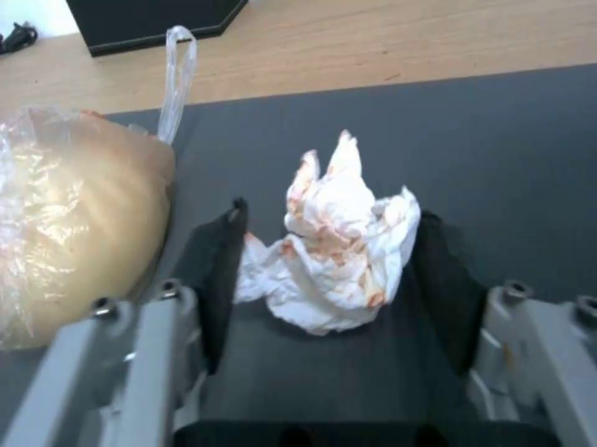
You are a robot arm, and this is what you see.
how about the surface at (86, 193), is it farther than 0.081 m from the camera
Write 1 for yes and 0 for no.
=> 1
